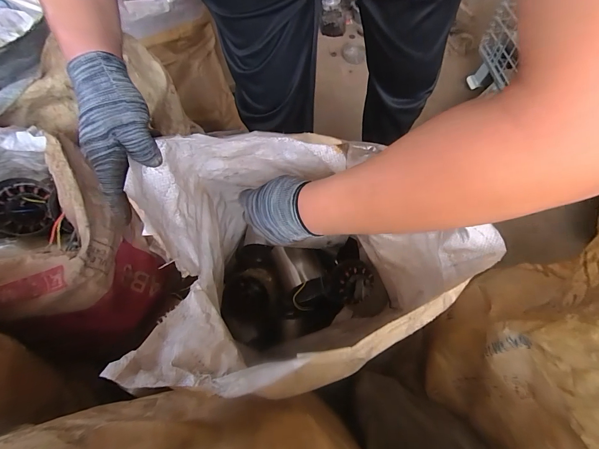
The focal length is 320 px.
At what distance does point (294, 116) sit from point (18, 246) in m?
0.548

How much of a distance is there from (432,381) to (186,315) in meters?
0.540

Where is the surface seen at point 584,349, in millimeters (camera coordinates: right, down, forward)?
(299, 131, 335)

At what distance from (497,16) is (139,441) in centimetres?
155.1

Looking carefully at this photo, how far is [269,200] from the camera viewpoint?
0.406 m

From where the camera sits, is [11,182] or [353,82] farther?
[353,82]

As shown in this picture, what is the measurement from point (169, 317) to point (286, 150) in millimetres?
279

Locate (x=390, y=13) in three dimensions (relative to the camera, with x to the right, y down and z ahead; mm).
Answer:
(156, -360, 544)

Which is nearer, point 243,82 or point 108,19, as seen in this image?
point 108,19

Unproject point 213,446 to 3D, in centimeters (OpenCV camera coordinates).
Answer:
(-8.6, 22.0, 31.6)

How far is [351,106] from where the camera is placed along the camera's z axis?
1.440m

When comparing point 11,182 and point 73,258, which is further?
point 11,182

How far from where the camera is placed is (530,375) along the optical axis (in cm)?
42.6

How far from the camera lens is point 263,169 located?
1.699 feet

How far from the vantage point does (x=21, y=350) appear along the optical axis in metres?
0.406

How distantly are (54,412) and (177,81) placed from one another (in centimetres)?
73.3

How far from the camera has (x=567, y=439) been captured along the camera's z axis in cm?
40.0

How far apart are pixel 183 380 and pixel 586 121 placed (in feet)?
1.298

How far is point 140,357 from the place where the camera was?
37.5 cm

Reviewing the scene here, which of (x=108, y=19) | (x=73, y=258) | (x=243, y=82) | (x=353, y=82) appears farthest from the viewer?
(x=353, y=82)

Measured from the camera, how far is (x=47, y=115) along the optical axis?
21.36 inches

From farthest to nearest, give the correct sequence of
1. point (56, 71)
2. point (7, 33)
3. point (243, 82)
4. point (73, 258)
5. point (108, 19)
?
point (7, 33) > point (243, 82) > point (56, 71) > point (73, 258) > point (108, 19)

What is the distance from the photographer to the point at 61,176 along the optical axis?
435 mm
